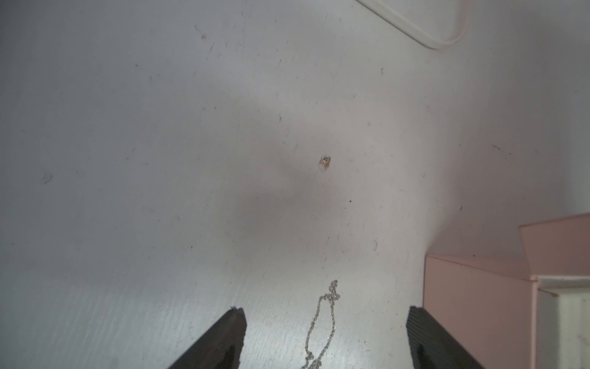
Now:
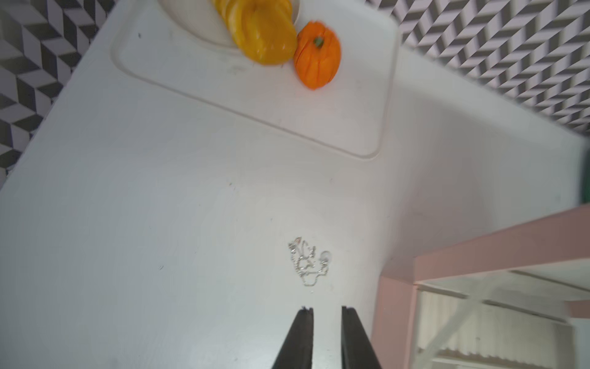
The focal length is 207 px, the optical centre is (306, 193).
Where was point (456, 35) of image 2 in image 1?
out of view
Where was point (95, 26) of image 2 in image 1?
out of view
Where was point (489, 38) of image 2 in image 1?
out of view
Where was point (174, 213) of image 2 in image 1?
[94, 87]
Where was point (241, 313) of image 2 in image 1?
[231, 285]
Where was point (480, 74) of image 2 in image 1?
out of view
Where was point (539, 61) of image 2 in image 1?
out of view
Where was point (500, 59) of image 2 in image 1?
out of view
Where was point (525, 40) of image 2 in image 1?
out of view
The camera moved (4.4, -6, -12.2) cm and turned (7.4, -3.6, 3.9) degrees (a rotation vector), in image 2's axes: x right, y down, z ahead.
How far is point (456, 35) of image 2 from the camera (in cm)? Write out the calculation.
Same point in image 1: out of view, so can't triangulate
Depth by eye ≈ 36.9 cm
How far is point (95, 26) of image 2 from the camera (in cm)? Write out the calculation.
Same point in image 1: out of view, so can't triangulate
Depth by eye ≈ 27.7 cm
